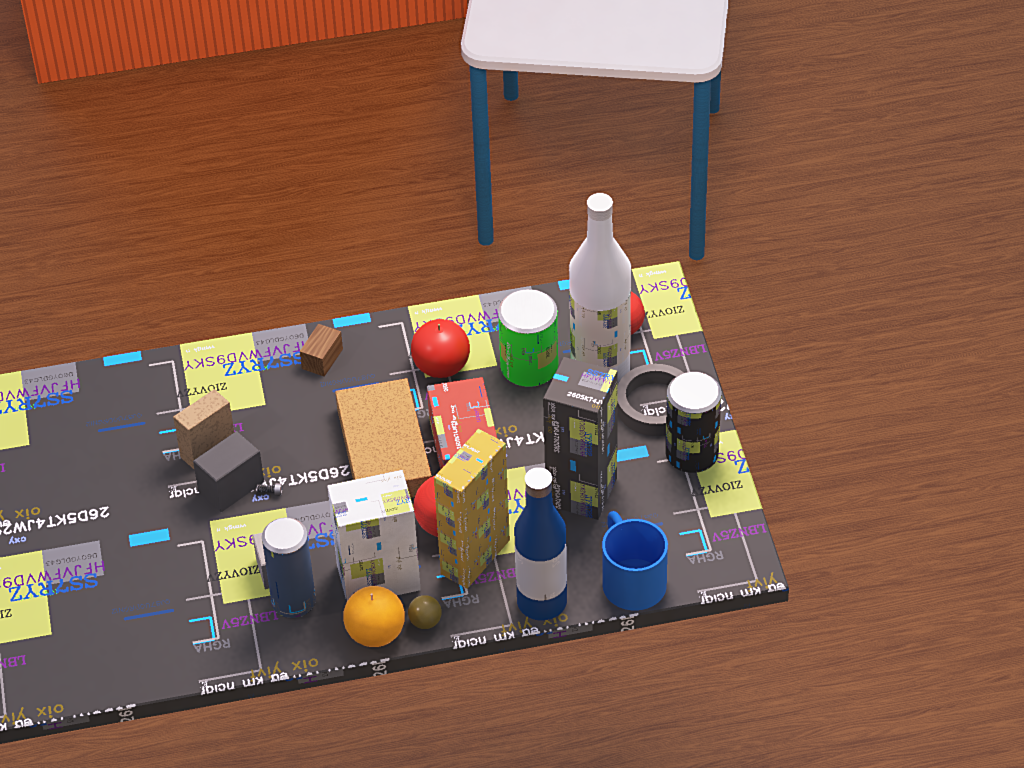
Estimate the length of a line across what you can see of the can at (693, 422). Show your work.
Physical size ≈ 6.4 cm
Edges: (666, 421), (719, 423)
Size in the image = √((719 − 666)² + (423 − 421)²) = 53 px
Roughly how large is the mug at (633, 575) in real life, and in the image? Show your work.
Physical size ≈ 10.7 cm
Edges: (633, 609), (635, 519)
Size in the image = √((635 − 633)² + (609 − 519)²) = 90 px
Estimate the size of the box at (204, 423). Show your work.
Physical size ≈ 8.3 cm
Edges: (179, 446), (228, 402)
Size in the image = √((228 − 179)² + (446 − 402)²) = 66 px
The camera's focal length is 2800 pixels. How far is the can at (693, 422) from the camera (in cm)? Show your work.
Depth = focal length × physical size ÷ size in the image = 2800 × 6.4 ÷ 53 = 338.1 cm
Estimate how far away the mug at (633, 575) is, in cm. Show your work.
Depth = focal length × physical size ÷ size in the image = 2800 × 10.7 ÷ 90 = 332.9 cm
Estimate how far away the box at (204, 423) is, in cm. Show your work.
Depth = focal length × physical size ÷ size in the image = 2800 × 8.3 ÷ 66 = 352.1 cm
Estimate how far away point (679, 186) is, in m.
5.127
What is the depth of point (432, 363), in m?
3.536
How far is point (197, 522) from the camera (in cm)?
343.7
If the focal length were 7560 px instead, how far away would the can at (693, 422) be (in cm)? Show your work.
Depth = focal length × physical size ÷ size in the image = 7560 × 6.4 ÷ 53 = 912.9 cm
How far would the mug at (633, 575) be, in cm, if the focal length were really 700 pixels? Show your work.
Depth = focal length × physical size ÷ size in the image = 700 × 10.7 ÷ 90 = 83.2 cm
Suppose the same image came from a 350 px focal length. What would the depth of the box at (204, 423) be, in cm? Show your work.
Depth = focal length × physical size ÷ size in the image = 350 × 8.3 ÷ 66 = 44.0 cm
